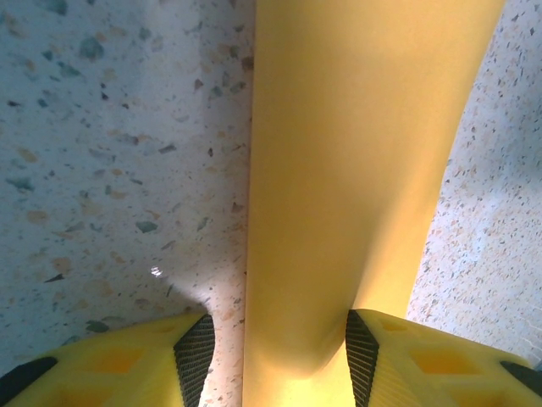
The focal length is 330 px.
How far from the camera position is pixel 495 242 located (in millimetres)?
173

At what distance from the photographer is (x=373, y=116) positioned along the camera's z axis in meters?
0.08

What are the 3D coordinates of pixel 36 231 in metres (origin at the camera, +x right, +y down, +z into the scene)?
(-0.044, 0.005, 0.061)

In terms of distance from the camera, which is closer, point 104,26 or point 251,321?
point 104,26

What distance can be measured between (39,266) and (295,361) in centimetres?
7.7

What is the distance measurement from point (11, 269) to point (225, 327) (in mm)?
55

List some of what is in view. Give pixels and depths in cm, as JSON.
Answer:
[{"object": "paper", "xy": [356, 170], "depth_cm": 8.7}]

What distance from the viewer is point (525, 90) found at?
0.13 metres

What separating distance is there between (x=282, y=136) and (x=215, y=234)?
2.9 centimetres

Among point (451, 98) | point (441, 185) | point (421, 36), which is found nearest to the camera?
point (421, 36)

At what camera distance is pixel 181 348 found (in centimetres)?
7.2

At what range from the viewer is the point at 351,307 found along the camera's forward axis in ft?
0.36

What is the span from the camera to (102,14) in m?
0.05

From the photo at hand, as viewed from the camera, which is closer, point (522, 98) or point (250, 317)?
point (250, 317)

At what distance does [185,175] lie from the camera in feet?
0.23

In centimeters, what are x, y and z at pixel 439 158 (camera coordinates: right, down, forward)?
(5.8, -1.5, 11.3)

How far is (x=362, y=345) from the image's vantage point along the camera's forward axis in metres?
0.08

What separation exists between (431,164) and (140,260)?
3.75 inches
